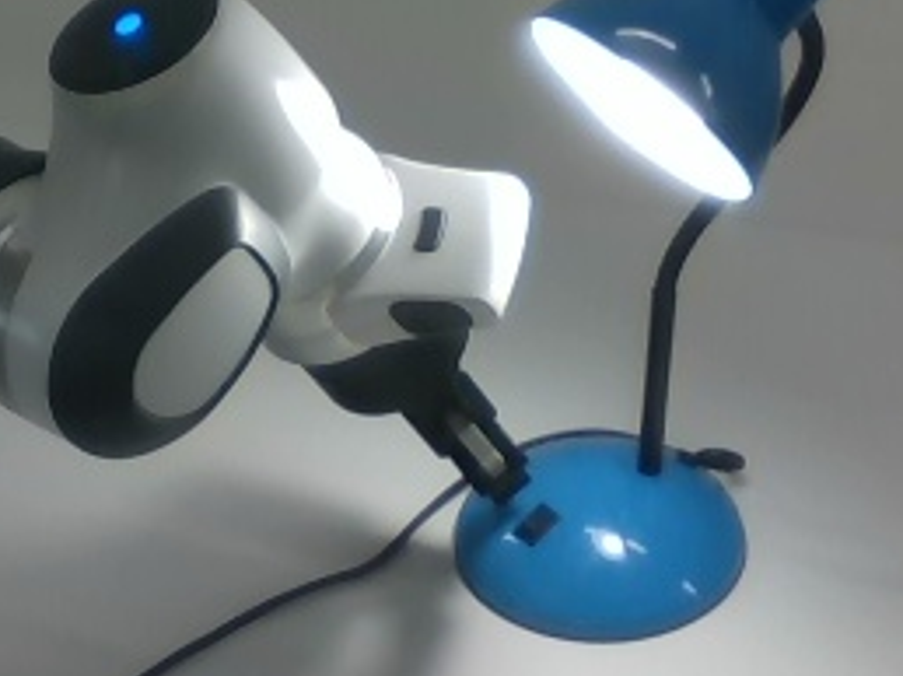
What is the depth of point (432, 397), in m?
0.915
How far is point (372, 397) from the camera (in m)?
0.910
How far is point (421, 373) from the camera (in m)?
0.903
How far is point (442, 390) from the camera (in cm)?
91.5
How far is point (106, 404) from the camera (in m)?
0.775
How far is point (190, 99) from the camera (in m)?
0.769
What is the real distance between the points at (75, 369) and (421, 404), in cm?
20.6
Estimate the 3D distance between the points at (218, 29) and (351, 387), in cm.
20.1
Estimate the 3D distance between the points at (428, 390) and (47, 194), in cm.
21.6
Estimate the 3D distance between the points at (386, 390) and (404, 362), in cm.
1.7
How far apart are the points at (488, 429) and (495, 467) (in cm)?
5.2
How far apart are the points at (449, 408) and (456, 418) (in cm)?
0.8
